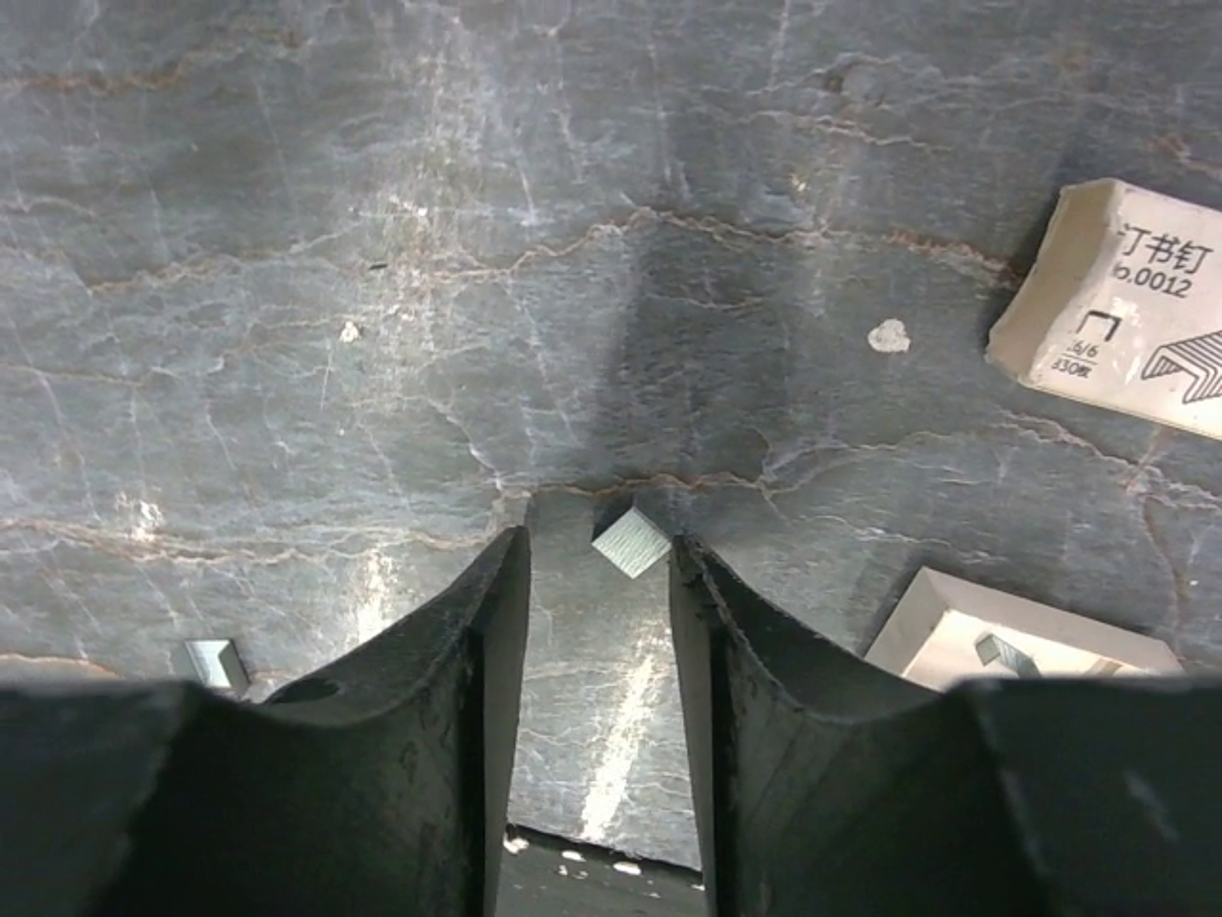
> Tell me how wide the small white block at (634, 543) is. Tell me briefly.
Approximately 12 mm.
